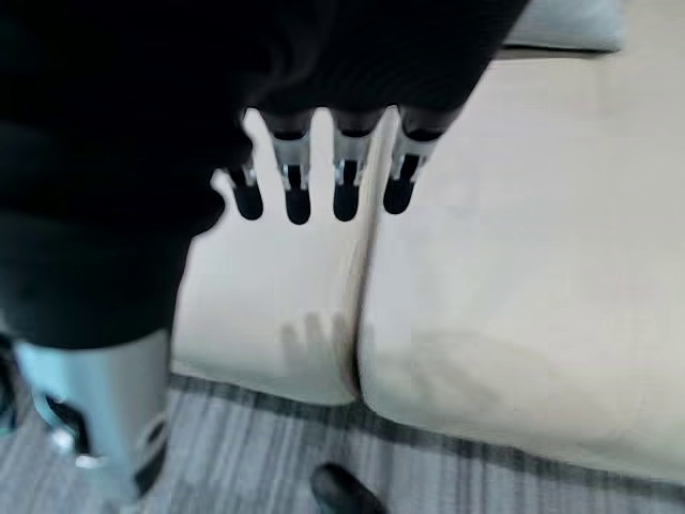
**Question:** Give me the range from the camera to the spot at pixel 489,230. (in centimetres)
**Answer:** In this image, the depth of the spot at pixel 489,230 is roughly 37.1 centimeters.

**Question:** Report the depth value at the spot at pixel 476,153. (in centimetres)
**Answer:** The distance between the camera and the spot at pixel 476,153 comes out to 40.1 centimeters.

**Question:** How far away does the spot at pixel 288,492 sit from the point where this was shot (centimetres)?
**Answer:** The estimated depth of the spot at pixel 288,492 from the camera is 69.0 centimeters.

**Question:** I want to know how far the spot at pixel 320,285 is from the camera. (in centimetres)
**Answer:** The spot at pixel 320,285 is at a depth of 39.9 centimeters.

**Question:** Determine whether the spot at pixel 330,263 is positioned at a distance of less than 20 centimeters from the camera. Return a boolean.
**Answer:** false

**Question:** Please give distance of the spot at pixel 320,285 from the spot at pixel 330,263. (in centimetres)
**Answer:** The segment joining the spot at pixel 320,285 and the spot at pixel 330,263 has a length of 2.9 centimeters.

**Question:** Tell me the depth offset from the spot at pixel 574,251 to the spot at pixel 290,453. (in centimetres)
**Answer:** The depth gap between the spot at pixel 574,251 and the farther spot at pixel 290,453 is 36.5 centimeters.

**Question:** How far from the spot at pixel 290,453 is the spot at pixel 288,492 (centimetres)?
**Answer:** Between the spot at pixel 288,492 and the spot at pixel 290,453, the distance is 7.0 centimeters.

